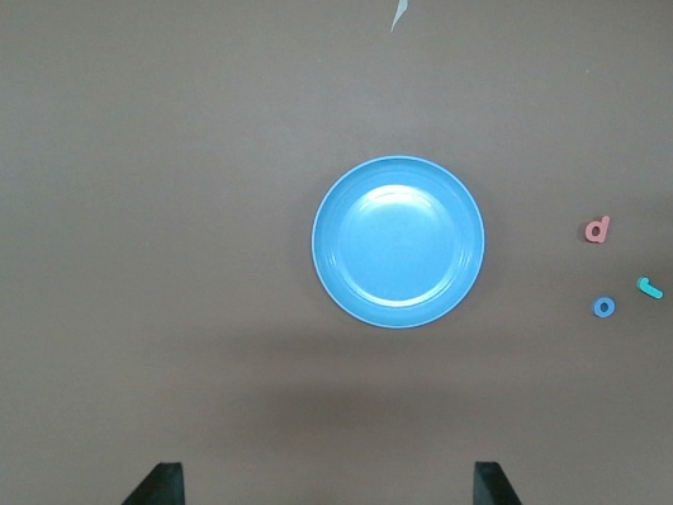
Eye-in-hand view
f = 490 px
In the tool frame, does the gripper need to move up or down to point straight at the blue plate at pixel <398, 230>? up
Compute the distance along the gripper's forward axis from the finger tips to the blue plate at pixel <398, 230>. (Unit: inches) 17 in
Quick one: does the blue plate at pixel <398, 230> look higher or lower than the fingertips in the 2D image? higher
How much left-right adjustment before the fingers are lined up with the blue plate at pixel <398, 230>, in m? right by 0.05 m
